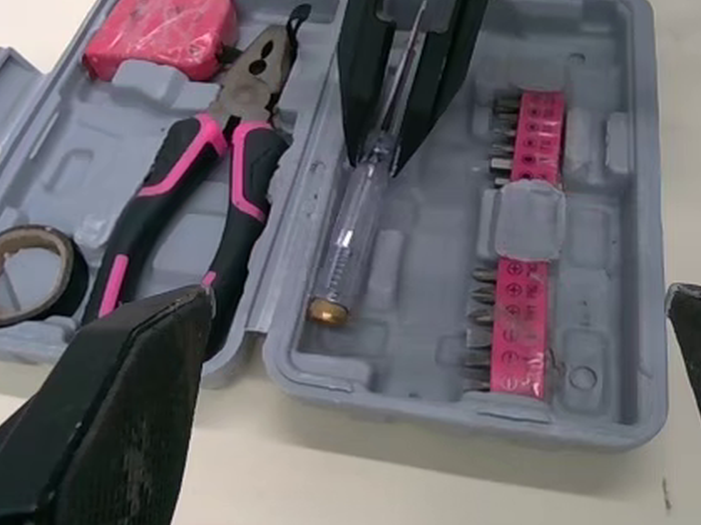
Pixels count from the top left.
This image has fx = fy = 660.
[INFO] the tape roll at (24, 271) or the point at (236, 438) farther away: The tape roll at (24, 271).
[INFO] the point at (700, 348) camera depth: 9.1 cm.
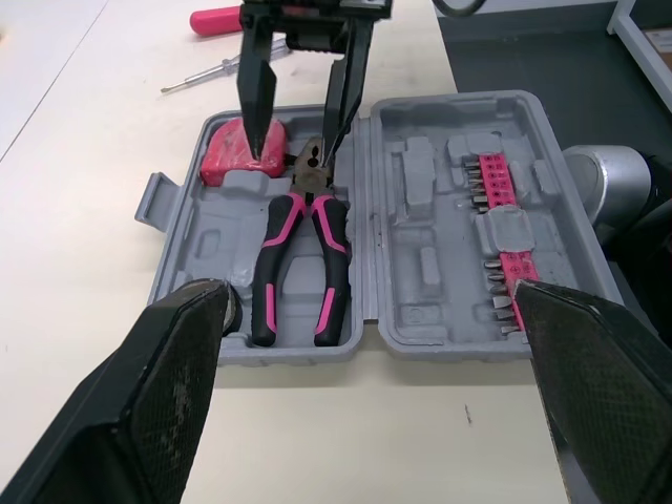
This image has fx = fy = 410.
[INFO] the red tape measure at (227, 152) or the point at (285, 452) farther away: The red tape measure at (227, 152).
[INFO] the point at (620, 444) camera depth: 6.5 cm.
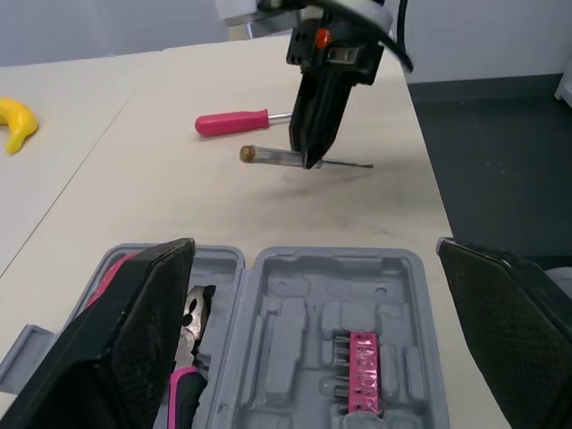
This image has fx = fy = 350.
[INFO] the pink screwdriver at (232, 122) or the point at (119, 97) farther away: The point at (119, 97).
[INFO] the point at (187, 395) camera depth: 20.2 cm.
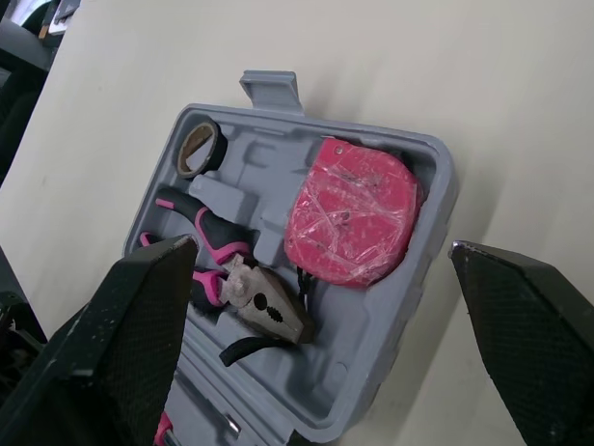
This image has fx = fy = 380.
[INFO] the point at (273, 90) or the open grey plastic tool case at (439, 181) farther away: The point at (273, 90).
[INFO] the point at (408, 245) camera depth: 13.5 cm.
